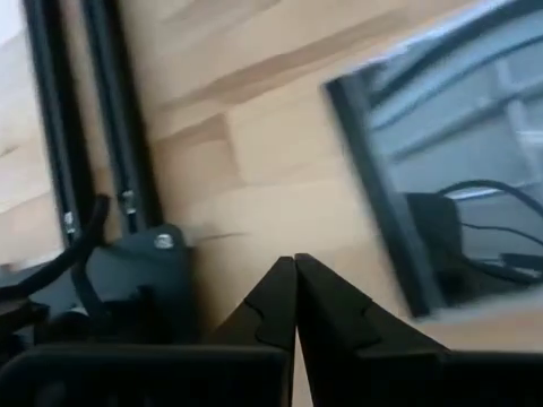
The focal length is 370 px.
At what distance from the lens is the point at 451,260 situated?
0.178 metres

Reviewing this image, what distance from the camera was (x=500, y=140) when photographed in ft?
0.570

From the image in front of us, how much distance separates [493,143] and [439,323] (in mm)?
88

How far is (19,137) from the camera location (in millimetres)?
289

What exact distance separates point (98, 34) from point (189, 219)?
15.0cm

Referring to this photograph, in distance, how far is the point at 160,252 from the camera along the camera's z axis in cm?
21.1

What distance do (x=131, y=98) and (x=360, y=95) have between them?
0.154 m

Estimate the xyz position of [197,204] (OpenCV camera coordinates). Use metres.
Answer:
(-0.048, 0.000, 0.231)

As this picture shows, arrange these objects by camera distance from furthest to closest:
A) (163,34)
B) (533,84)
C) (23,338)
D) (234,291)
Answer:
(163,34), (234,291), (533,84), (23,338)

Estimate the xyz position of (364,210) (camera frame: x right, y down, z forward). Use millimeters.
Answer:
(48, 4, 194)

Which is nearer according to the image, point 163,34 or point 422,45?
point 422,45

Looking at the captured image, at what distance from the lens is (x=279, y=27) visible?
8.52 inches

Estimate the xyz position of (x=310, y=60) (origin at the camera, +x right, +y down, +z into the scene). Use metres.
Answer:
(0.022, -0.081, 0.209)

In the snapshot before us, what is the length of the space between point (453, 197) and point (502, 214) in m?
0.021

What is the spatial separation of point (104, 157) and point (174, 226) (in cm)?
9.1

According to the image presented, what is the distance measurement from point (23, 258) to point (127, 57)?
0.595 feet

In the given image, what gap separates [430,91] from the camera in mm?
185

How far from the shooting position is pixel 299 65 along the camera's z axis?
0.693ft

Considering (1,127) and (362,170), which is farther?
(1,127)

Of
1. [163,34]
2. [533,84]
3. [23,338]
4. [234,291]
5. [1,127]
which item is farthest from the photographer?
[1,127]

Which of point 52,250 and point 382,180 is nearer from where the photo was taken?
point 382,180

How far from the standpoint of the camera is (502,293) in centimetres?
17.0

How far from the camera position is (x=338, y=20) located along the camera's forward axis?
204 millimetres
